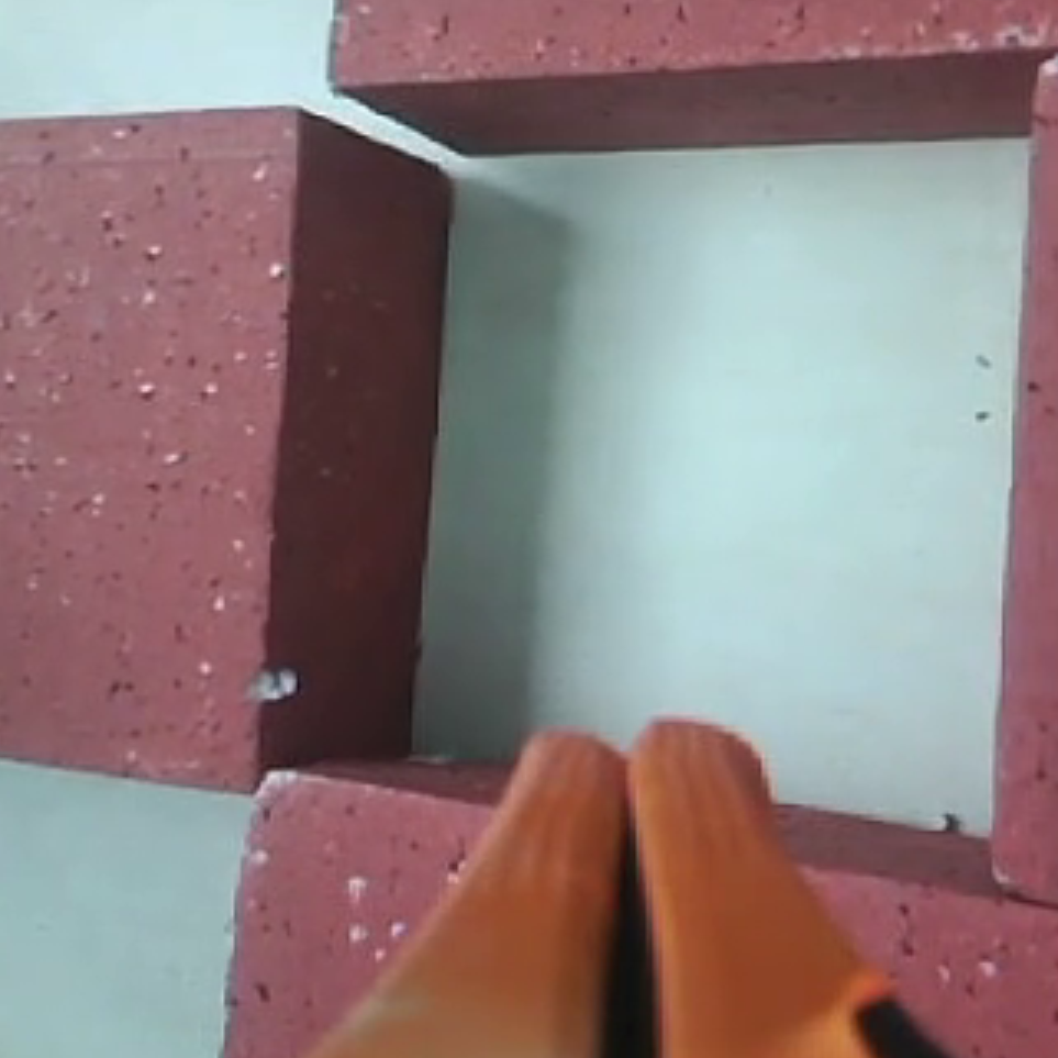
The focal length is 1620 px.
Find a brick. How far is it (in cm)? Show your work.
Location: (11, 436)
Endpoints: (19, 123), (19, 756)
Size in the image = 756 - 123 = 633 px
True size ≈ 12.1 cm
Depth = focal length × true size / size in the image = 1620 × 12.1 / 633 = 31.0 cm
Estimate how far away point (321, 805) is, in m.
0.27
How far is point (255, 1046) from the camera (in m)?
0.27
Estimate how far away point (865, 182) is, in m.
0.29
